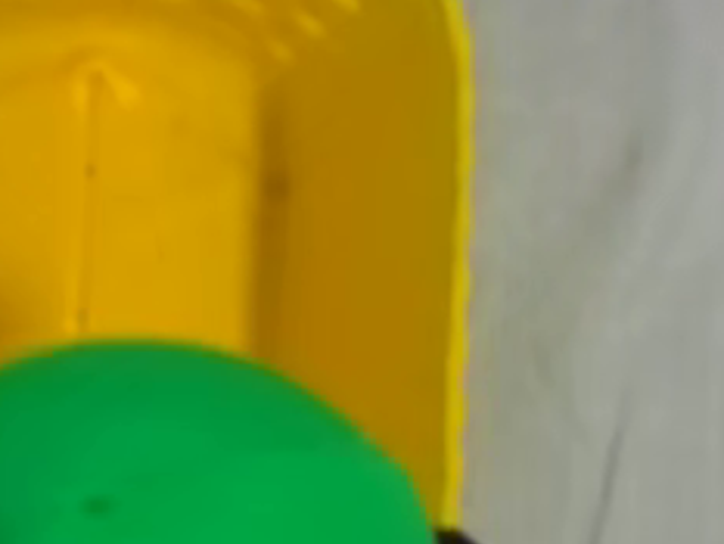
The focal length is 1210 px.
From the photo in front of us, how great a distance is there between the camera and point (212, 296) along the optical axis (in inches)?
15.36

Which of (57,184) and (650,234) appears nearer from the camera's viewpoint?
(57,184)

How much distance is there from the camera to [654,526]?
16.55 inches

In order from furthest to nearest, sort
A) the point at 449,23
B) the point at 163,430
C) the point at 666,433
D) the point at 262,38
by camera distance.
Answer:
the point at 666,433
the point at 262,38
the point at 449,23
the point at 163,430

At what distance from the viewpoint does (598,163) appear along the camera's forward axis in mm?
433

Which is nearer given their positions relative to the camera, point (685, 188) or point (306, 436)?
point (306, 436)

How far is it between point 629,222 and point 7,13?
228 millimetres

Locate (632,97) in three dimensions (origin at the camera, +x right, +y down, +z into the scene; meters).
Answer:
(0.102, -0.064, 0.438)

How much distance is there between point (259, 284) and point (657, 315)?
147 millimetres

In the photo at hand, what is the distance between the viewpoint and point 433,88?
0.31m

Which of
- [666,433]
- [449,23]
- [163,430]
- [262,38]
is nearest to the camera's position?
[163,430]

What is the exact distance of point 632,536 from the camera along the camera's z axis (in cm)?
41.9

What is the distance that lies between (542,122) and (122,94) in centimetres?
15.1

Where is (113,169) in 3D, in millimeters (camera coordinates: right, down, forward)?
(-80, -33, 381)

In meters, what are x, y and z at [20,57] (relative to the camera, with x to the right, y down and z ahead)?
(-0.107, -0.069, 0.369)

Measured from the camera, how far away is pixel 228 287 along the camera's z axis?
391 mm

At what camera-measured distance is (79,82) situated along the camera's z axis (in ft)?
1.23

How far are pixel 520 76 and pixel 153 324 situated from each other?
6.31 inches

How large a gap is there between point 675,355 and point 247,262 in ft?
0.53

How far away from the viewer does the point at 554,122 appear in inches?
17.00

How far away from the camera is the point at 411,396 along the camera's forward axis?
31.7 centimetres

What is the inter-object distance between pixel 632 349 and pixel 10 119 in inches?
9.02
